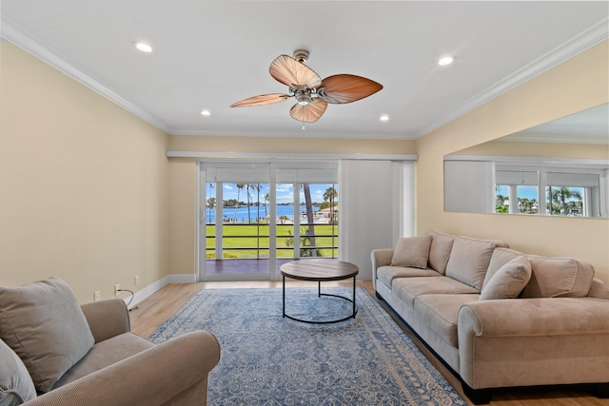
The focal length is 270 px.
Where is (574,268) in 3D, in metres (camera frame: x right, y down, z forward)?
(1.86, 0.45, 1.86)

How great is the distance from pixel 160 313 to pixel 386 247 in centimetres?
340

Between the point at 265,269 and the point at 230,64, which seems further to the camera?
the point at 265,269

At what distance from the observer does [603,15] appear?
1.70 metres

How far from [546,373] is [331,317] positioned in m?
1.78

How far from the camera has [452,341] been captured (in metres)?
1.87

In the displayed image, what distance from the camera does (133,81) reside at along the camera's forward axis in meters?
2.66

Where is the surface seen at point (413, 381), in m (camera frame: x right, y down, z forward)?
(0.77, 1.27, 1.91)

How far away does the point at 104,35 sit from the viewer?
1.94m

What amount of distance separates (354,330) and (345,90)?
222cm

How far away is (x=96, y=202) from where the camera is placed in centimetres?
273

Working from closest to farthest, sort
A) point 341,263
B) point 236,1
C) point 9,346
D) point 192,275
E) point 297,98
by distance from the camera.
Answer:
1. point 9,346
2. point 236,1
3. point 297,98
4. point 341,263
5. point 192,275

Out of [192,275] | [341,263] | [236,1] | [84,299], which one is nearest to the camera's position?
[236,1]

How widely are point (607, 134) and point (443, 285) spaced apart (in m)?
1.66

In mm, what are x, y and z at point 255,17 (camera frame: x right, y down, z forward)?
(-316, -1195, 1731)

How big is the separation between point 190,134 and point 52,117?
85.4 inches

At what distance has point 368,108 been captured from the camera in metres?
3.37

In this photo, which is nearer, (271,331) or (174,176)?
(271,331)

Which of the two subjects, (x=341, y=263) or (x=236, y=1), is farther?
(x=341, y=263)

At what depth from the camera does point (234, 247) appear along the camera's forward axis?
15.5 ft

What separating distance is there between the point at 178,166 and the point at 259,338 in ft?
10.0

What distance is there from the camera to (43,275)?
2131 mm

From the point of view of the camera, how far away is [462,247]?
2877 millimetres
